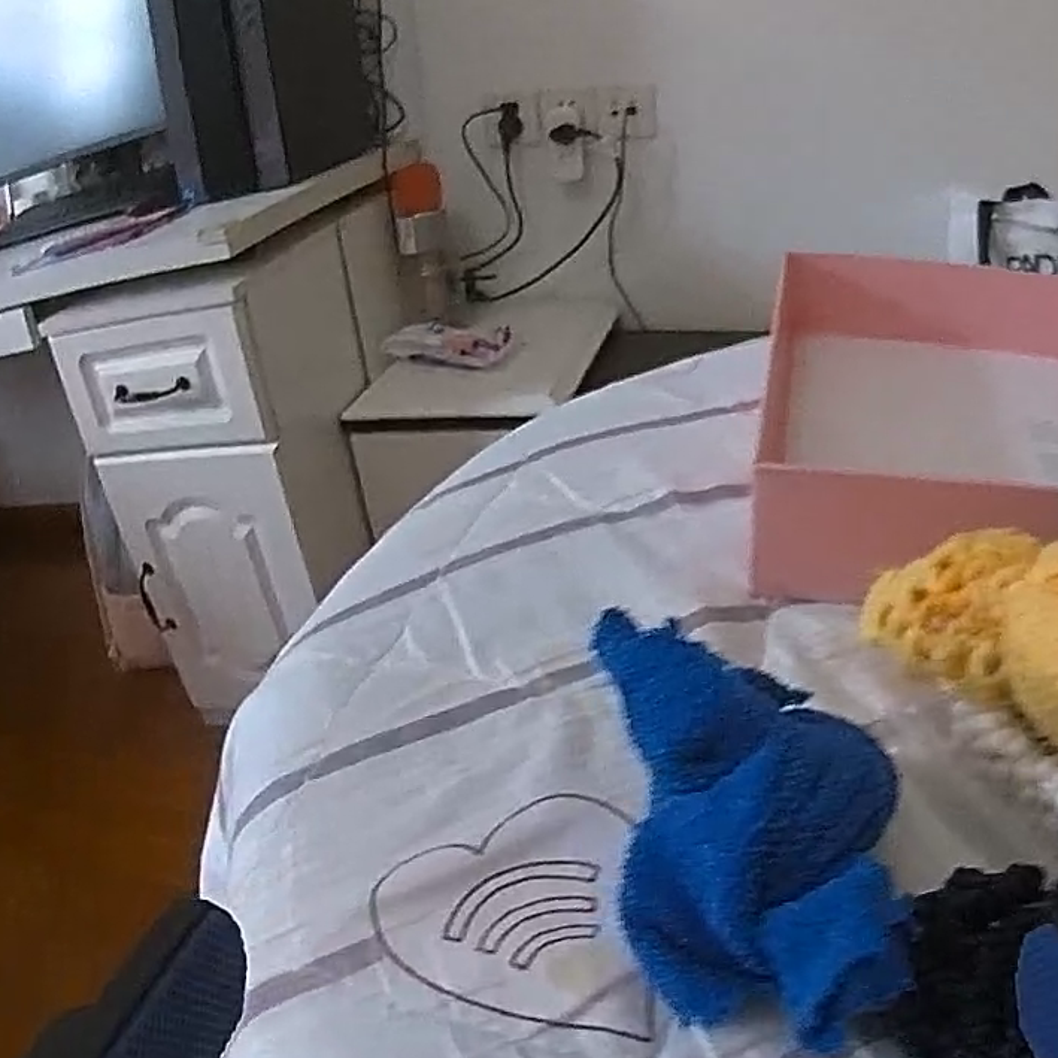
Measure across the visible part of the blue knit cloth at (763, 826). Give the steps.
True size ≈ 5.9 cm
Edges: (631, 840), (891, 814)
Size in the image = sqrt((891 - 631)^2 + (840 - 814)^2) = 261 px
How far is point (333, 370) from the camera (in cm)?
151.2
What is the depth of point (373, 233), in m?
1.574
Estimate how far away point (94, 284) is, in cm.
122.4
